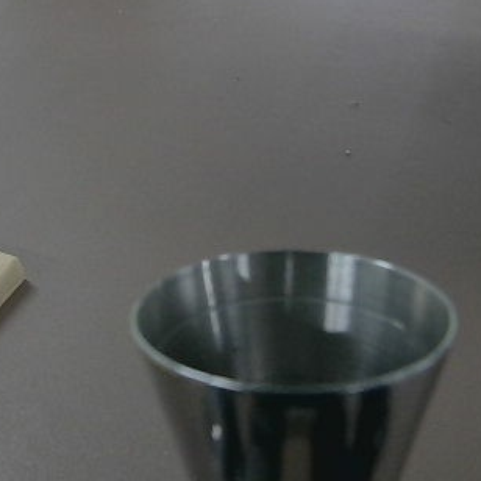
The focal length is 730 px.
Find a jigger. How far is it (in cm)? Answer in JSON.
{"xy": [294, 359], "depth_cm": 12.9}
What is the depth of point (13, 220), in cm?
44.0
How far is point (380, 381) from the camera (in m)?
0.094
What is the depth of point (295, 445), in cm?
9.6
